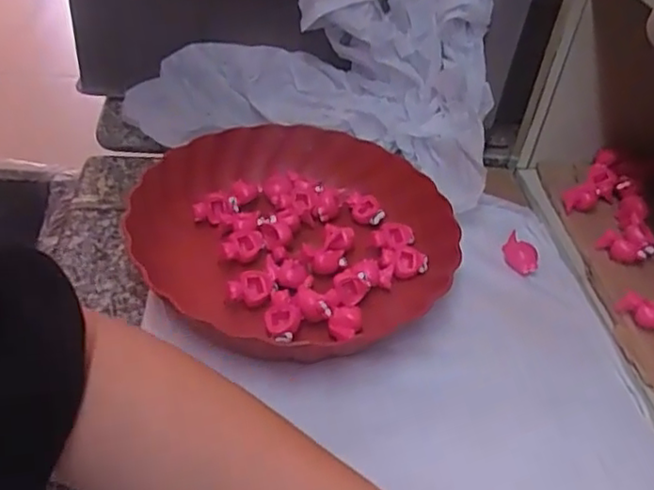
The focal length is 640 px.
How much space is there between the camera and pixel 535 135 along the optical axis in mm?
608

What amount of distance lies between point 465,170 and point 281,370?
255mm

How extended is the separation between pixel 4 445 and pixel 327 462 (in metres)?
0.155

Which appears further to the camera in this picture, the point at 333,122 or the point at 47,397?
the point at 333,122

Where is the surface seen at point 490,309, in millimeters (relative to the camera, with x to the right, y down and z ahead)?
(123, 48, 485)

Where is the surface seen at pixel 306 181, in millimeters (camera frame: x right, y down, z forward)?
(-18, -56, 562)

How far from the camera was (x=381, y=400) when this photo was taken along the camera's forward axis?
0.410 meters

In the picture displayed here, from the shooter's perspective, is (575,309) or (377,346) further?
(575,309)

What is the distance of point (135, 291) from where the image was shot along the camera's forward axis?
1.604ft

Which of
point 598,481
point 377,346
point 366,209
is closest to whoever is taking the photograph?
point 598,481

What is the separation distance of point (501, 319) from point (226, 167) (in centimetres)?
26.1

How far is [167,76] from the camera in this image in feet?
2.066

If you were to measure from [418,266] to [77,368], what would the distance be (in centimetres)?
28.0

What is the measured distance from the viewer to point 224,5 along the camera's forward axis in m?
0.632

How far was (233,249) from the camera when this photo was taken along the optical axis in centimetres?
49.9

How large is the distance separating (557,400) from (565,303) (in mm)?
105

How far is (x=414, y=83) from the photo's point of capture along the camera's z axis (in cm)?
59.4

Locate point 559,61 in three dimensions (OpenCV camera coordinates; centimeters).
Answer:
(20.4, -16.1, 55.5)

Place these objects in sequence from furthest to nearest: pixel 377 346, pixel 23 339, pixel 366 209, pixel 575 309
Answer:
pixel 366 209
pixel 575 309
pixel 377 346
pixel 23 339

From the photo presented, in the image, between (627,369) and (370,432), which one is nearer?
(370,432)

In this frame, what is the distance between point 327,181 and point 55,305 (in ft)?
1.035

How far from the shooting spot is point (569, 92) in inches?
22.68

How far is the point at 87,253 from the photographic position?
515mm
